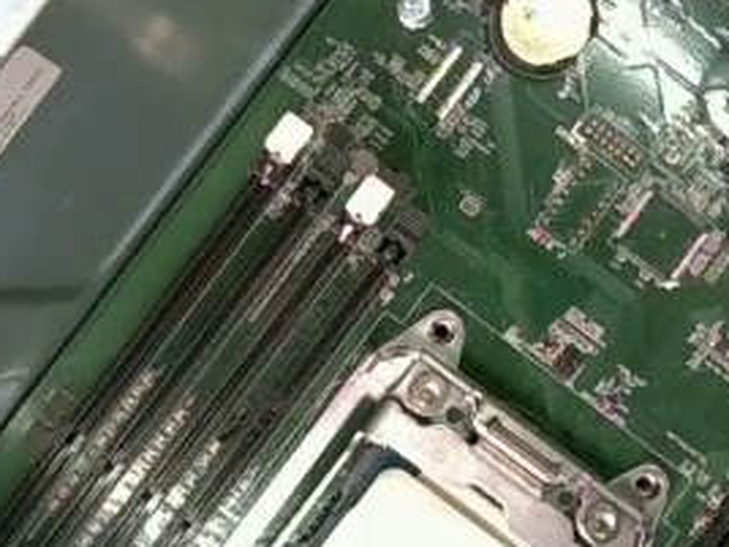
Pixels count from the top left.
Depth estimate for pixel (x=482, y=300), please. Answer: Approximately 0.233 m
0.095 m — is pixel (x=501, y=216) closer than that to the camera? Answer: No
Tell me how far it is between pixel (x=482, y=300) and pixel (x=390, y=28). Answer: Approximately 0.062 m
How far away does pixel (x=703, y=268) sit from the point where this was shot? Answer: Approximately 0.234 m
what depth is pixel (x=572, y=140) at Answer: Approximately 0.234 m
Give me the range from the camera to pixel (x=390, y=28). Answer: Approximately 0.234 m
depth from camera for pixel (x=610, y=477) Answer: Approximately 0.234 m
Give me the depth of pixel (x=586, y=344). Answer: Approximately 0.234 m
